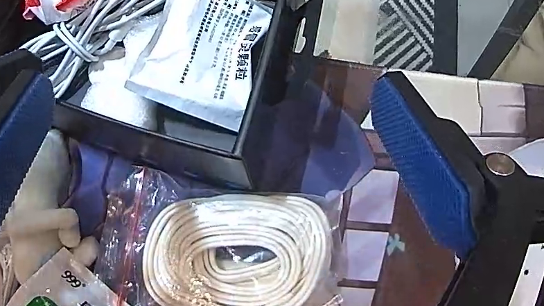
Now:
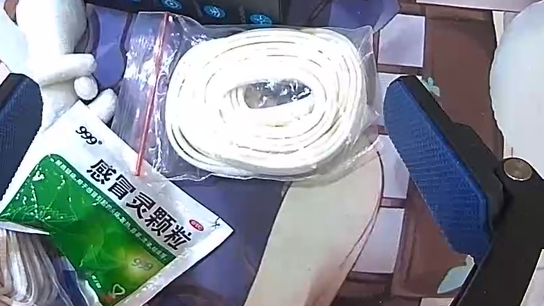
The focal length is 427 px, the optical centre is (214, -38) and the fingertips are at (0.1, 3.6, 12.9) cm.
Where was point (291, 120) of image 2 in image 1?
[257, 280]
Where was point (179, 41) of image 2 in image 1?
[156, 197]
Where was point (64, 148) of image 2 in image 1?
[51, 290]
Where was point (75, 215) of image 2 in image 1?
out of view
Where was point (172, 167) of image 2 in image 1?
out of view
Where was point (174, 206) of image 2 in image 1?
out of view
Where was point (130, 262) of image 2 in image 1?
out of view
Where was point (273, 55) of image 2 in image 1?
[243, 223]
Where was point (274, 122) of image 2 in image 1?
[241, 282]
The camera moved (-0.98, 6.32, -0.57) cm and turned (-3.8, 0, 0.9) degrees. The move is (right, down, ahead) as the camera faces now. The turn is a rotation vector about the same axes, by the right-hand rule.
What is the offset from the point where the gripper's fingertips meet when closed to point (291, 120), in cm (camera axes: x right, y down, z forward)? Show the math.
In image 1: (257, 280)
Lens distortion: too large to triangulate
Depth by eye ~ 15.5 cm
Right of the camera ~ 3.0 cm
Down from the camera ~ 6.1 cm
From the fingertips = (right, down, depth) - fingertips = (3.0, 6.1, 15.5) - (0.1, 3.6, 12.9) = (2.9, 2.5, 2.6) cm
Between the fingers? no
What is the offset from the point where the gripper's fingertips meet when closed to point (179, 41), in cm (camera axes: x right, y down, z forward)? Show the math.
In image 1: (156, 197)
Lens distortion: too large to triangulate
Depth by eye ~ 19.1 cm
Right of the camera = (x - centre x) * depth / focal length = (179 - 214) * 19.1 / 427 = -1.6 cm
Down from the camera = (y - centre y) * depth / focal length = (41 - (-38)) * 19.1 / 427 = 3.5 cm
From the fingertips = (right, down, depth) - fingertips = (-1.6, 3.5, 19.1) - (0.1, 3.6, 12.9) = (-1.7, -0.1, 6.2) cm
Between the fingers? no
